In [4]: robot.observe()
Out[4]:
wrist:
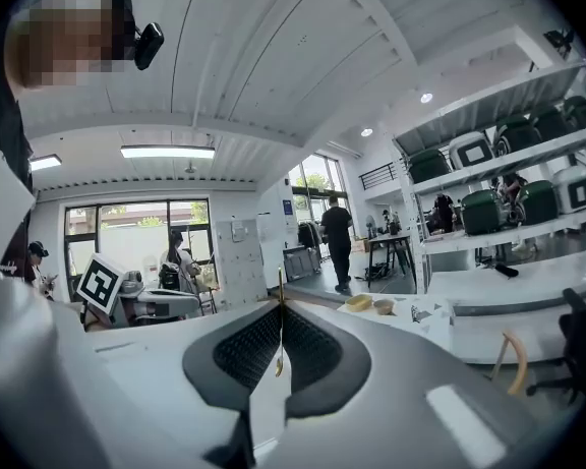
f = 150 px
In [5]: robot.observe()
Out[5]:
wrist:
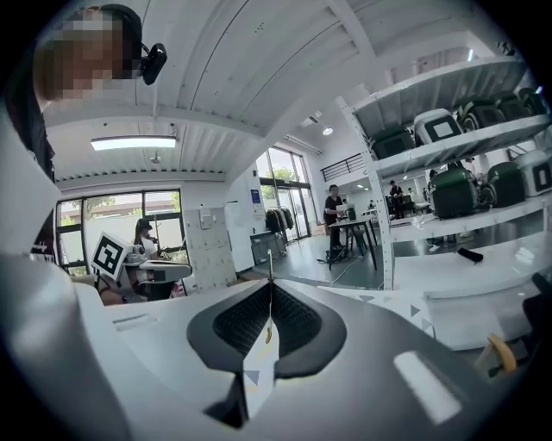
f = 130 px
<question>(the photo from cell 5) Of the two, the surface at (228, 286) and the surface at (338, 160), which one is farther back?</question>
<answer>The surface at (338, 160)</answer>
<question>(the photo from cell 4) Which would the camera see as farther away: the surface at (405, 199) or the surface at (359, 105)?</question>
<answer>The surface at (359, 105)</answer>
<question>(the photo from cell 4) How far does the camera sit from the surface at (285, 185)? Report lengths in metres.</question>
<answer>4.40 meters</answer>
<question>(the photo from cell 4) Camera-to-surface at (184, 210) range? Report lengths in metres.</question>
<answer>3.02 meters</answer>
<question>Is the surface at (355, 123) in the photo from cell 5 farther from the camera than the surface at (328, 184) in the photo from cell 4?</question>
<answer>Nope</answer>
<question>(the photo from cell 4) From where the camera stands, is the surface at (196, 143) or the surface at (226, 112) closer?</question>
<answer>The surface at (226, 112)</answer>
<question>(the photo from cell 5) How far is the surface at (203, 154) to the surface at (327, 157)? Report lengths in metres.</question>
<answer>6.11 meters</answer>
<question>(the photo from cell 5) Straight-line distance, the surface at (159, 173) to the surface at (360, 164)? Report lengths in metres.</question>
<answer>7.41 meters</answer>
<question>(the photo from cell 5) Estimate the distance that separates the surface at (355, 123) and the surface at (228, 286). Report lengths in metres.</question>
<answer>3.19 meters</answer>
